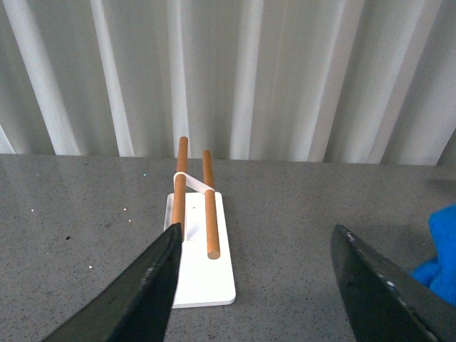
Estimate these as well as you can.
- the tray @ x=203, y=278 relative offset (hand frame) (cm; use signs: + is right and down and forward): -4, +27, +21
